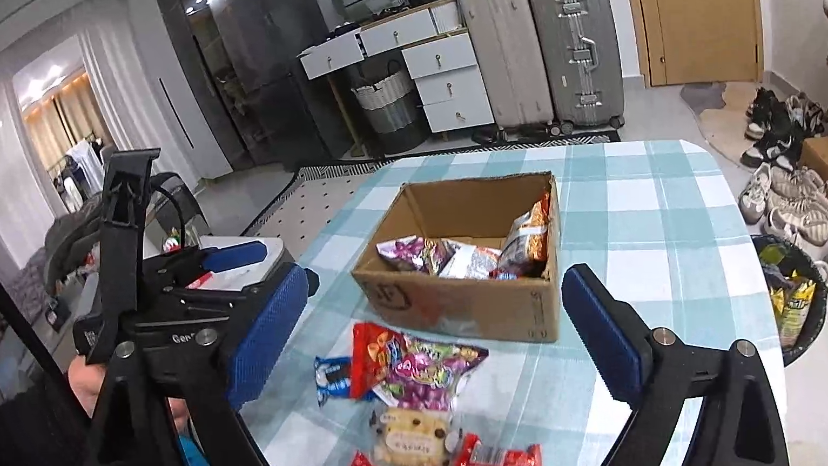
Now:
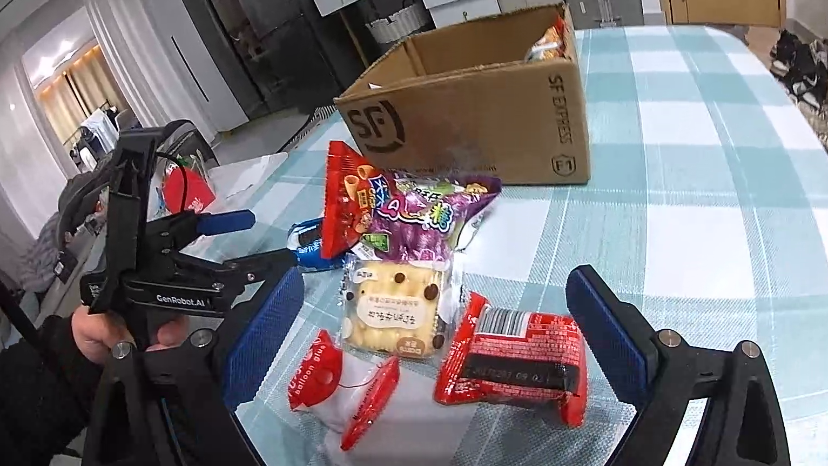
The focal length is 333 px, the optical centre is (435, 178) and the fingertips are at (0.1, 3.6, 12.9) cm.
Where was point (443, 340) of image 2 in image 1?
[448, 462]
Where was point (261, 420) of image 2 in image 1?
out of view
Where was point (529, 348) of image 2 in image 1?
out of view
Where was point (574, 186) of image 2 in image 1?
[544, 344]
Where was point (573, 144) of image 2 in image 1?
[545, 324]
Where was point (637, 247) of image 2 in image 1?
[586, 396]
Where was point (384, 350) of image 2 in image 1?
out of view
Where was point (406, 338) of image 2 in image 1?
[423, 461]
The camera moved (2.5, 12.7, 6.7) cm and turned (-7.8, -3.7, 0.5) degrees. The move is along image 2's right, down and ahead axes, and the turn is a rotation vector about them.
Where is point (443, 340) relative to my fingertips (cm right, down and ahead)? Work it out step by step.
Match in image 1: (448, 462)
Lens distortion: too large to triangulate
Depth by eye: about 18.4 cm
Right of the camera: about 0.5 cm
Down from the camera: about 9.7 cm
From the fingertips = (right, down, depth) - fingertips = (0.5, 9.7, 18.4) - (0.1, 3.6, 12.9) = (0.4, 6.1, 5.5) cm
Would the fingertips close on that exact spot? no
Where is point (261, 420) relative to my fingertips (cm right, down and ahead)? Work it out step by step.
Match in image 1: out of view, so can't triangulate
Depth by eye: about 17.7 cm
Right of the camera: about -13.3 cm
Down from the camera: about 18.4 cm
From the fingertips = (right, down, depth) - fingertips = (-13.3, 18.4, 17.7) - (0.1, 3.6, 12.9) = (-13.4, 14.8, 4.8) cm
Would the fingertips close on that exact spot? no
